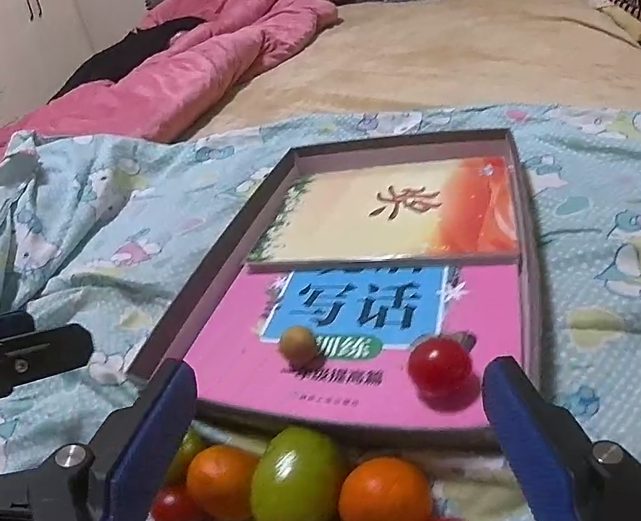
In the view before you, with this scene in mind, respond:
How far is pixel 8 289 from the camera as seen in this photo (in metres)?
0.384

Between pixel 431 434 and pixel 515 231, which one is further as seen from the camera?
pixel 515 231

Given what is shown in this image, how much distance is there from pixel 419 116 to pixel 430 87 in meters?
0.147

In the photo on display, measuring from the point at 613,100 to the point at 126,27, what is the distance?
107.11 inches

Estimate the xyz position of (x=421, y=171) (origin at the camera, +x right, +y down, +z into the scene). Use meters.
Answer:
(0.090, -0.079, 0.387)

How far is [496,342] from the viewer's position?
0.231m

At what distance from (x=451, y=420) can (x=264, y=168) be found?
372mm

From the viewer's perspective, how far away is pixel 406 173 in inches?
15.38

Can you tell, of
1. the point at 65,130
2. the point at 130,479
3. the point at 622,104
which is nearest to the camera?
the point at 130,479

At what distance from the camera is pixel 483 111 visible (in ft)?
1.547

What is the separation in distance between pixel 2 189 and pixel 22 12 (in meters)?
2.432

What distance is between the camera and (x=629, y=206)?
0.278 meters

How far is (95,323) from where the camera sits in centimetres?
34.9

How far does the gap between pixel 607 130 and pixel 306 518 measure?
438mm

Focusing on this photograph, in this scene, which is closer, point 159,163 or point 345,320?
point 345,320

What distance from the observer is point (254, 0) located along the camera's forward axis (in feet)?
4.615

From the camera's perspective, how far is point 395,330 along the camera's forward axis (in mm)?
261

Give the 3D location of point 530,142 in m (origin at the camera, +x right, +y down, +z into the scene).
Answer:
(0.210, -0.118, 0.399)

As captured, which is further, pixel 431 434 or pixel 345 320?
pixel 345 320

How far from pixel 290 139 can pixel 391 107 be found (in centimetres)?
14.4

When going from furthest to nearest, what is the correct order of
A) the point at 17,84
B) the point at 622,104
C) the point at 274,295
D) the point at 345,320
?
1. the point at 17,84
2. the point at 622,104
3. the point at 274,295
4. the point at 345,320

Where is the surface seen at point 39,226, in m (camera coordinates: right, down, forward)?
(-0.324, -0.036, 0.437)

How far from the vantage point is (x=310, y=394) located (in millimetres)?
240
